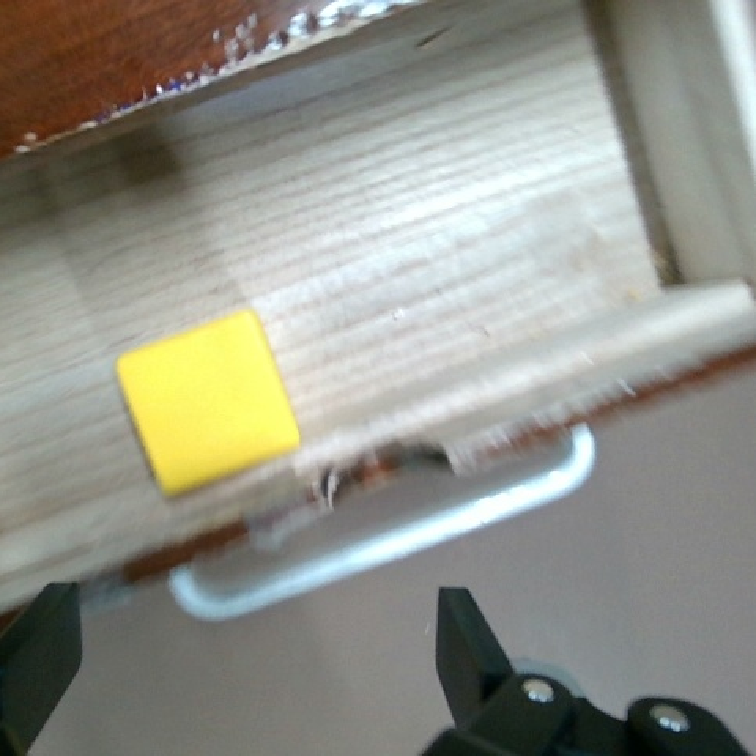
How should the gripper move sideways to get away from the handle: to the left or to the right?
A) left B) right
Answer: B)
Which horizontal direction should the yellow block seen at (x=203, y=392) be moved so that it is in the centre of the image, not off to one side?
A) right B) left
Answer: A)
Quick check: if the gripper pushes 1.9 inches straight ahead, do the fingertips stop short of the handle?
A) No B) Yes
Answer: B)
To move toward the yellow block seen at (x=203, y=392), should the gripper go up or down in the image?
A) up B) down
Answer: A)
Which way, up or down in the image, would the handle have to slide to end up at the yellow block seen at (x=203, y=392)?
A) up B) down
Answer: A)
